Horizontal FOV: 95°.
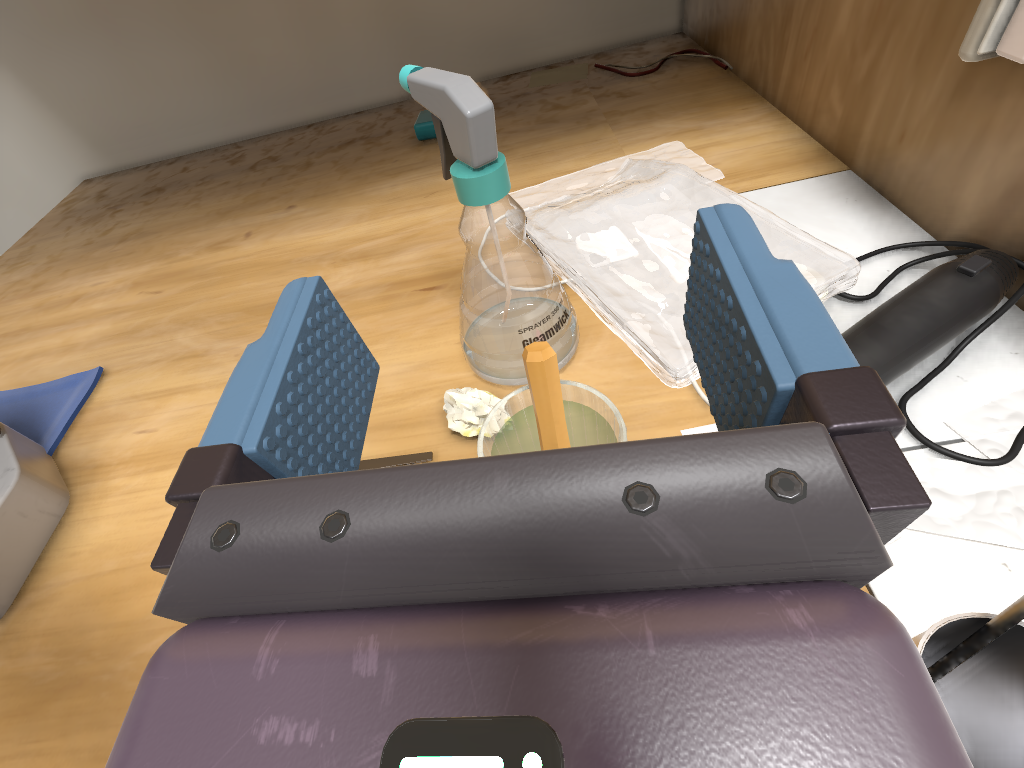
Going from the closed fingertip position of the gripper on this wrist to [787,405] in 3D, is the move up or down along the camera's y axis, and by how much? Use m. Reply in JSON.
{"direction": "down", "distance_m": 0.027}

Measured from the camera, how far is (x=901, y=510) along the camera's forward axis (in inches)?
2.44

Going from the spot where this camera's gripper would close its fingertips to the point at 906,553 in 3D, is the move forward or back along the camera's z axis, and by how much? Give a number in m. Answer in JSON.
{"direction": "forward", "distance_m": 0.126}

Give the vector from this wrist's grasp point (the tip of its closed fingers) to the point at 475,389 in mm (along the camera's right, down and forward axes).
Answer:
(-28, 27, 233)

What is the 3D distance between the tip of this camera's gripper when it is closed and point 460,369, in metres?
0.282

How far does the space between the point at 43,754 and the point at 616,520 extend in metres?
0.404

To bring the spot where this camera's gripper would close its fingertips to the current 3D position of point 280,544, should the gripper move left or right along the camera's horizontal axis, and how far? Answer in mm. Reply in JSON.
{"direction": "left", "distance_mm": 33}

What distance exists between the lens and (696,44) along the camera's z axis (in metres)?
0.791

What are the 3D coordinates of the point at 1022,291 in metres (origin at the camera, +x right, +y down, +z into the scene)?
(0.319, -0.058, 0.296)

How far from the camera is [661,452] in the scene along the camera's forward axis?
65 mm

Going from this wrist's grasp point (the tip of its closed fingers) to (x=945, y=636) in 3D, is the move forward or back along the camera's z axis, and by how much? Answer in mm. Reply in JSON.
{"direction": "forward", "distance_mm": 41}

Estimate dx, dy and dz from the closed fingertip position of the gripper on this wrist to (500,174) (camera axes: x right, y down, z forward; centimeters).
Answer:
(-0.7, -10.3, 15.4)

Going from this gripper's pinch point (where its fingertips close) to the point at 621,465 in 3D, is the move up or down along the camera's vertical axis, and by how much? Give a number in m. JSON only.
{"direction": "down", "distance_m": 0.034}

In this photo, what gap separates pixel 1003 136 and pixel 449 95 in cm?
38.5

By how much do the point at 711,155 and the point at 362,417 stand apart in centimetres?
57.6

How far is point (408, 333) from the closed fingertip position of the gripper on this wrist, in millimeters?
338

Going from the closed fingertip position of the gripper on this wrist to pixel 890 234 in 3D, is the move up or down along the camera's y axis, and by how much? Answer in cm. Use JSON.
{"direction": "up", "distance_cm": 10.8}

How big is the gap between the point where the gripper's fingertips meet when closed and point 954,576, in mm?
284

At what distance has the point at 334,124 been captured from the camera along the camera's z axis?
877mm

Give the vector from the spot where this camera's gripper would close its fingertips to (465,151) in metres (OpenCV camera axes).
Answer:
(-0.027, -0.111, 0.143)
